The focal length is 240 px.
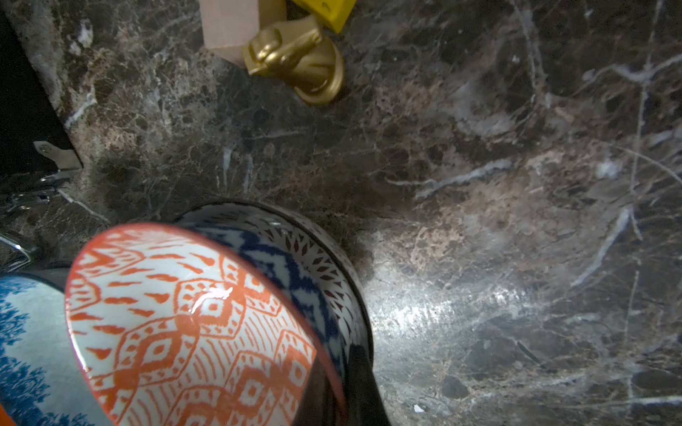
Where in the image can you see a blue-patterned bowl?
[295,265]

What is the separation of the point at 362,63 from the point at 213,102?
9.6 centimetres

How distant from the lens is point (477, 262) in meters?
0.134

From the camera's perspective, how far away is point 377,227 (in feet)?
0.472

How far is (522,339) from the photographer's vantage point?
137 millimetres

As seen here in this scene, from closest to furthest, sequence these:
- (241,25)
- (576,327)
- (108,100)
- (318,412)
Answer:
(318,412) → (241,25) → (576,327) → (108,100)

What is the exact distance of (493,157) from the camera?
12.1 cm

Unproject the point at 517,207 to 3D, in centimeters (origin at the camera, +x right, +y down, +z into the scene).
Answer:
(9.3, -0.6, 12.3)

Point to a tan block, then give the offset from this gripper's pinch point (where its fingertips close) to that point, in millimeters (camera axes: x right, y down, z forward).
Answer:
(229, 26), offset (-50, -133, 14)

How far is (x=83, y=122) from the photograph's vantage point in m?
0.183

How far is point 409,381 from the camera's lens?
0.162 meters

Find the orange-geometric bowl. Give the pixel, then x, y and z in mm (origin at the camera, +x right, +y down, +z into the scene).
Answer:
(184, 331), at (-78, 54, 122)

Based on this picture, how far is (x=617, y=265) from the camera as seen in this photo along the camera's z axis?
0.118 m

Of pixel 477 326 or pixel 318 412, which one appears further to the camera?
pixel 477 326

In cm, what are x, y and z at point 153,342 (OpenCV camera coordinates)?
(-8.9, 5.5, 11.5)

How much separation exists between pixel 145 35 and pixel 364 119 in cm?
15.2

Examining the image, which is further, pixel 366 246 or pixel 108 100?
pixel 108 100

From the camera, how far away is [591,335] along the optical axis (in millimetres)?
128

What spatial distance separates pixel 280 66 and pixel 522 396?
21.3 centimetres

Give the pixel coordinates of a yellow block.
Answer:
(328, 11)

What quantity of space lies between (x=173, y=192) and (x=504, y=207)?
8.47 inches
